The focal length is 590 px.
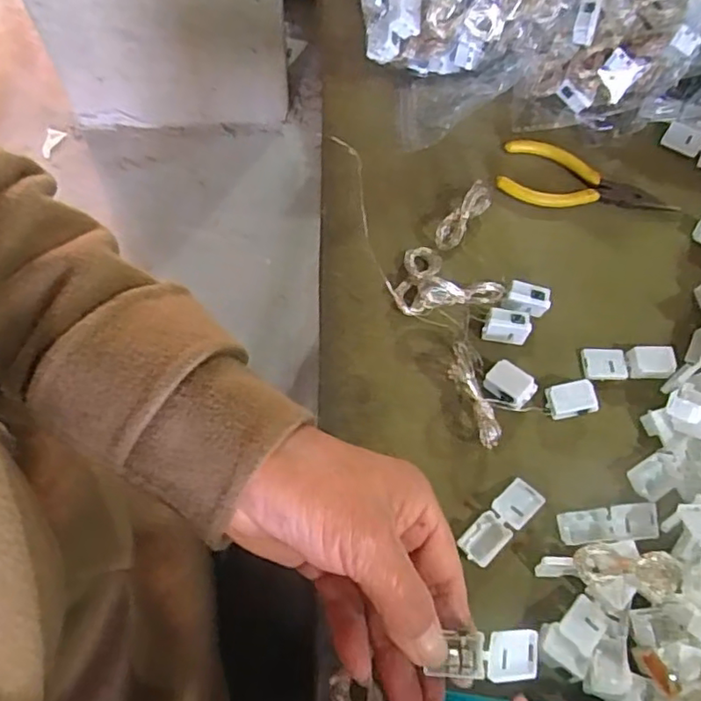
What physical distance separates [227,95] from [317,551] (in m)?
1.104

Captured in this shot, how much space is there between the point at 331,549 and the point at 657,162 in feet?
1.228

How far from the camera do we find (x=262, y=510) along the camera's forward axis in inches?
9.38

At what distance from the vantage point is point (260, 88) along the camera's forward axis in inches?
44.98

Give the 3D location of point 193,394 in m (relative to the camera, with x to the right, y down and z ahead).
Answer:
(-0.065, 0.018, 0.245)

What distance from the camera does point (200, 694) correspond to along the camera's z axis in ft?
1.262

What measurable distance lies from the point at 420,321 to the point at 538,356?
77mm

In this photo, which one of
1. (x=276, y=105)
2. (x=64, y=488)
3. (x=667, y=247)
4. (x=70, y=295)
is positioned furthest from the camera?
(x=276, y=105)

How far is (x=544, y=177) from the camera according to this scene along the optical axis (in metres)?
0.418

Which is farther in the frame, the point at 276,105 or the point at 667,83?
the point at 276,105

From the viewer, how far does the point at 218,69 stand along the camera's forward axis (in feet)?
3.618

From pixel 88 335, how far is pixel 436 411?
0.641 feet

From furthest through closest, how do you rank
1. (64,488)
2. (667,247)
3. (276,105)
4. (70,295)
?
(276,105), (667,247), (64,488), (70,295)

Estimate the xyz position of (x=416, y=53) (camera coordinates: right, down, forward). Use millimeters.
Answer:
(44, -196, 389)

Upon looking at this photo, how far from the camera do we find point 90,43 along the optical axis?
41.00 inches

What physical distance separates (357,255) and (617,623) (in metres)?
0.255

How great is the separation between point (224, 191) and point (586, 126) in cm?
91.4

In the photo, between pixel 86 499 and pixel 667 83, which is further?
pixel 667 83

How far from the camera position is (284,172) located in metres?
1.214

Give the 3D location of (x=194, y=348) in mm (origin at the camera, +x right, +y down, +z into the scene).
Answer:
(-67, -1, 253)

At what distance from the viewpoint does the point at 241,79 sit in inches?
44.24

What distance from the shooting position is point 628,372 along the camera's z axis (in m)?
0.367

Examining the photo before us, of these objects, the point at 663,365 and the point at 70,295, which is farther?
the point at 663,365
